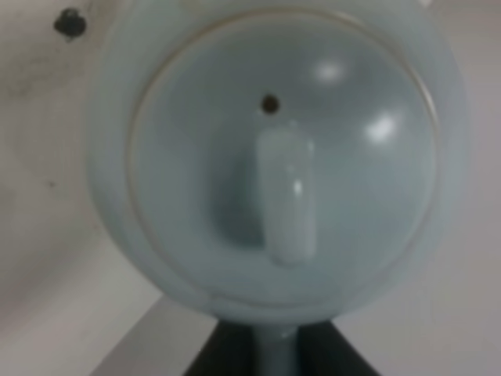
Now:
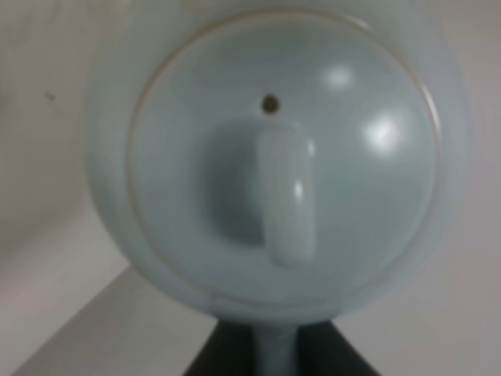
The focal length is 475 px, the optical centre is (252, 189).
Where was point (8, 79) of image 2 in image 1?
[4, 172]
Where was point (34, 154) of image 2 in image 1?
[36, 230]
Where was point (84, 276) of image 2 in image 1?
[96, 328]
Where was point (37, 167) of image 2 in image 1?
[41, 240]
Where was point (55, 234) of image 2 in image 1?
[64, 295]
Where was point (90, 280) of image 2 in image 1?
[103, 330]
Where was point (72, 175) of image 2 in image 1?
[74, 241]
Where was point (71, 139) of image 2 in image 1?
[70, 210]
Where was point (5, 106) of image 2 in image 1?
[5, 194]
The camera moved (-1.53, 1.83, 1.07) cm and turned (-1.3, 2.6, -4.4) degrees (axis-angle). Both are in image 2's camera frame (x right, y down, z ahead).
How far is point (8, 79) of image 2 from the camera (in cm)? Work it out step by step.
Same point in image 1: (4, 172)
Lens distortion: small
Corrected for the turn = (4, 172) rotated by (1.3, -2.6, 4.4) degrees = (-22, 140)
Parallax in y = 140 − 79 = 61 px
Pixels from centre = 140 − 189 = -49 px
Depth = (focal length × move down − pixels from centre × move ahead) ÷ parallax = (475 × 1.83 − (-49) × 1.07) ÷ 61 = (869.25 − (-52.43)) ÷ 61 = 921.68 ÷ 61 = 15.1 cm
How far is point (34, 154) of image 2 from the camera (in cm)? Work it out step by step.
Same point in image 1: (36, 230)
Lens distortion: small
Corrected for the turn = (36, 230) rotated by (1.3, -2.6, 4.4) degrees = (8, 202)
Parallax in y = 202 − 154 = 48 px
Pixels from centre = 202 − 189 = 13 px
Depth = (focal length × move down − pixels from centre × move ahead) ÷ parallax = (475 × 1.83 − 13 × 1.07) ÷ 48 = (869.25 − 13.91) ÷ 48 = 855.34 ÷ 48 = 17.8 cm
